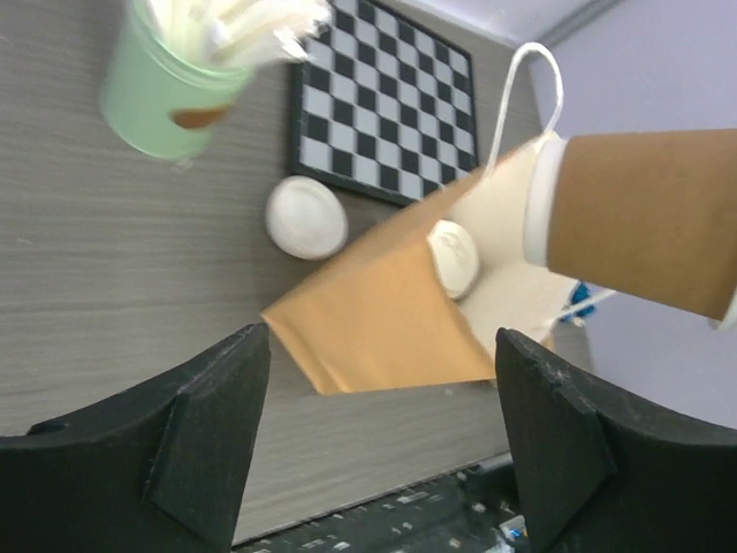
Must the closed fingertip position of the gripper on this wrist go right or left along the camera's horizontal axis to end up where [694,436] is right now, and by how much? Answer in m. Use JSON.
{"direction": "right", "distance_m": 0.042}

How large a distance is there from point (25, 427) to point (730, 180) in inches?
19.09

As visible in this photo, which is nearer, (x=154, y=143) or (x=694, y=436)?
(x=694, y=436)

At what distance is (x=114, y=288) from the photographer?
45.8 cm

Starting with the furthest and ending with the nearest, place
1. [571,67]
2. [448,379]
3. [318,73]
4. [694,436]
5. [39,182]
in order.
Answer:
[571,67] → [318,73] → [39,182] → [448,379] → [694,436]

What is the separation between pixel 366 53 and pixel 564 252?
0.559m

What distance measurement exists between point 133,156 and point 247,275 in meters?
0.160

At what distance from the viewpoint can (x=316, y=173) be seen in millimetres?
590

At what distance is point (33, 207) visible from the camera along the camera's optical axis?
1.433ft

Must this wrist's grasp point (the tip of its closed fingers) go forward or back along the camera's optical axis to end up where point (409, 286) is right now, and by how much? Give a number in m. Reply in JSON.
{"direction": "forward", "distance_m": 0.196}

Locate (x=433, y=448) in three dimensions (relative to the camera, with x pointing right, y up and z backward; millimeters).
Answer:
(82, -216, -619)

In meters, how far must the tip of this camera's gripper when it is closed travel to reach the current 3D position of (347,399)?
0.435

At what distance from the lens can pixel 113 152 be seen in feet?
1.589

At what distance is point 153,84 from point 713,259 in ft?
1.342

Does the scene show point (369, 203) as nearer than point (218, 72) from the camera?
No

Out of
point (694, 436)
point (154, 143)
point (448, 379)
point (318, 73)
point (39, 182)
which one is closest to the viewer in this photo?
point (694, 436)

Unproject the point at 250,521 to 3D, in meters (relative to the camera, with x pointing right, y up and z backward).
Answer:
(-0.113, -0.235, -0.479)

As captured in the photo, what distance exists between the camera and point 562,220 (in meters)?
0.212

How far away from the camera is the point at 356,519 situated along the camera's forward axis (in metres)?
0.538

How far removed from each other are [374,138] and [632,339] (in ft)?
1.853

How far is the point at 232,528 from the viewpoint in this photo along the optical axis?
0.393 feet

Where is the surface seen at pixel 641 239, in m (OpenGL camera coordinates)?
(0.108, 0.015, -0.192)

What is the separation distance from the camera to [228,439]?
0.116 meters

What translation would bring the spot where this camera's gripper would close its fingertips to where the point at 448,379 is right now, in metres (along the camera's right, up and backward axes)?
(0.058, -0.060, -0.230)

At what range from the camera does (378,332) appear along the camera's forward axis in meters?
0.403

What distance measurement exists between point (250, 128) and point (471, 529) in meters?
0.558

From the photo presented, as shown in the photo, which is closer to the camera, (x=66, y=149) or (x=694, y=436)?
(x=694, y=436)
